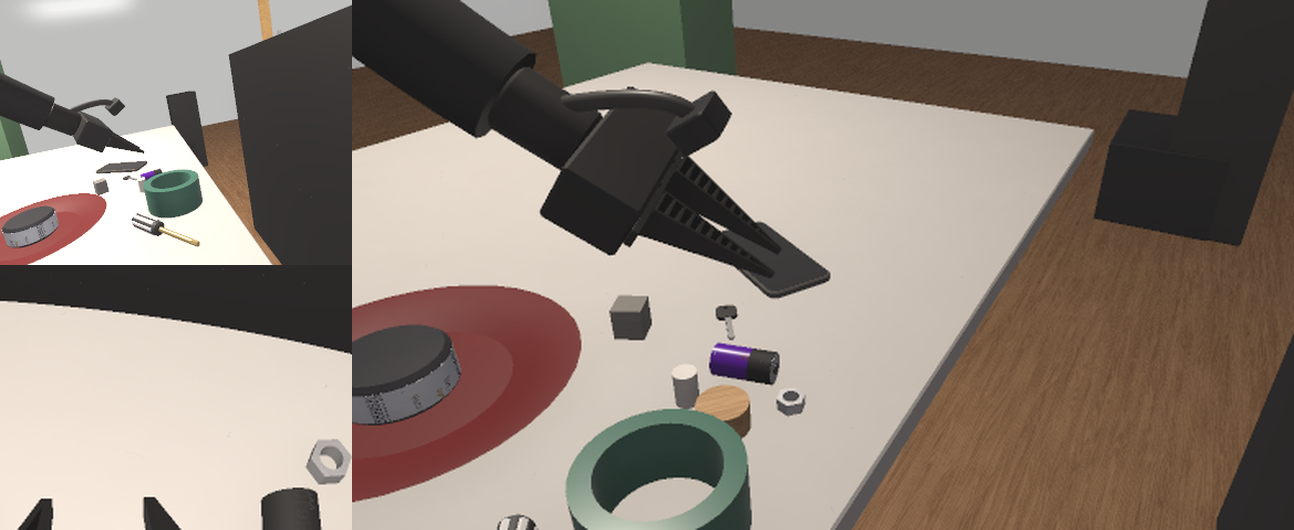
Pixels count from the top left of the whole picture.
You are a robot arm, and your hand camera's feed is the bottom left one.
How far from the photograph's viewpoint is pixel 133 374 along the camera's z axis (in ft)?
0.744

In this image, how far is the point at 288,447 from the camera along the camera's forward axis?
7.82 inches

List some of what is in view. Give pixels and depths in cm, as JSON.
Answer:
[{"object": "nut", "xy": [335, 455], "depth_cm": 19.1}]

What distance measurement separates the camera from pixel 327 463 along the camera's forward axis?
19.3 centimetres

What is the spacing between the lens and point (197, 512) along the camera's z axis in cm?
18.1
